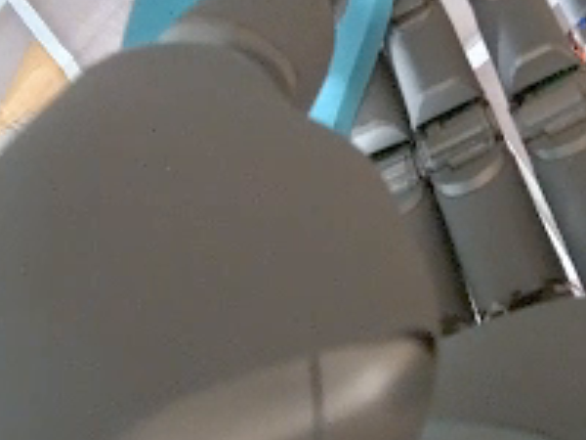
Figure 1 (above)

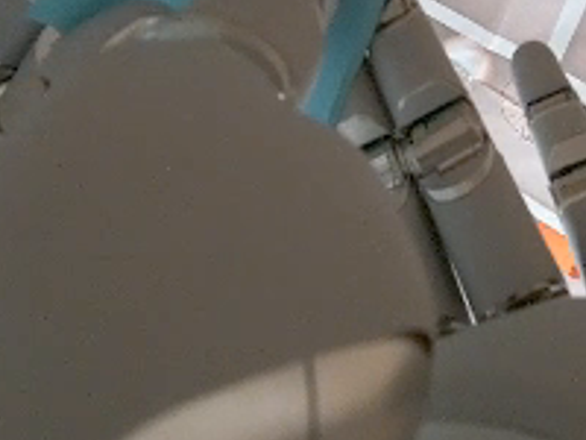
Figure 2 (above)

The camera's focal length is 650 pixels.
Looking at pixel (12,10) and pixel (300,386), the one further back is pixel (12,10).
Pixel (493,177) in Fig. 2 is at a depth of 125 mm.
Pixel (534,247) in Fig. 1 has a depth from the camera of 110 mm.
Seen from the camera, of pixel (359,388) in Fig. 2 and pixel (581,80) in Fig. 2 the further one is pixel (581,80) in Fig. 2.
